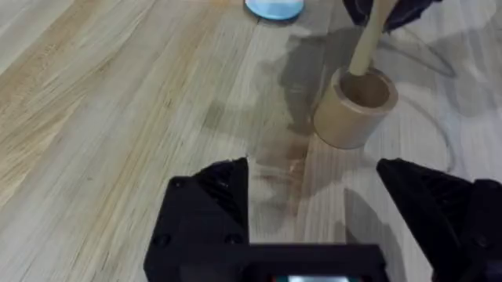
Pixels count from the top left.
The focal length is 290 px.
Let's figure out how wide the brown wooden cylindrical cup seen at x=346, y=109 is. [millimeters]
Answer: 55
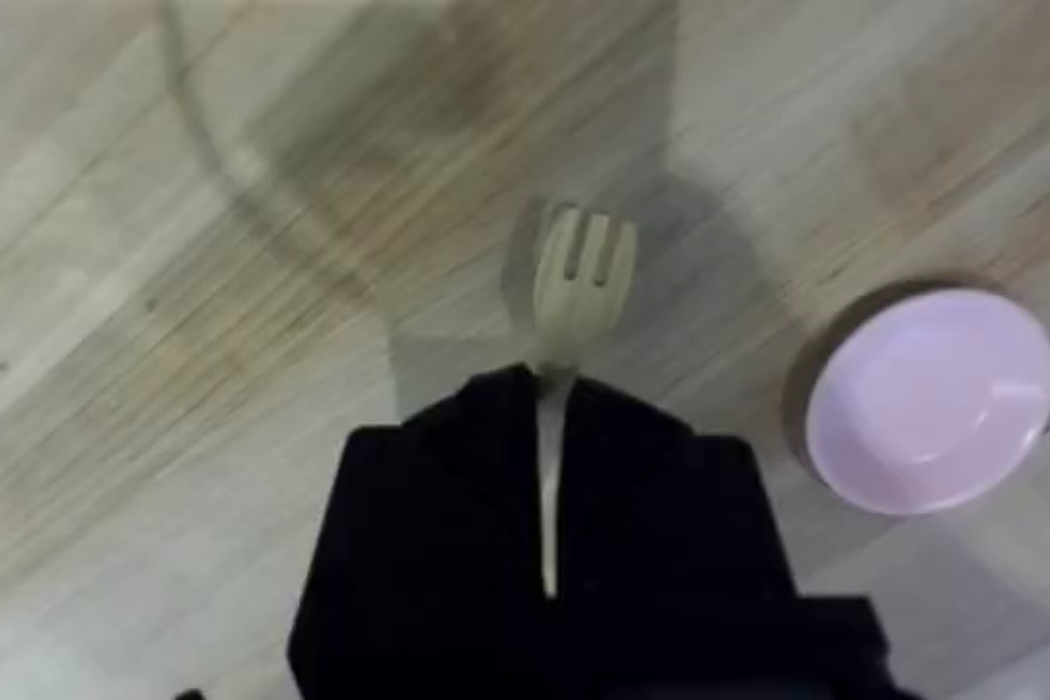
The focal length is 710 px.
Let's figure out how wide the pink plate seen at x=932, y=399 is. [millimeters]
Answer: 79
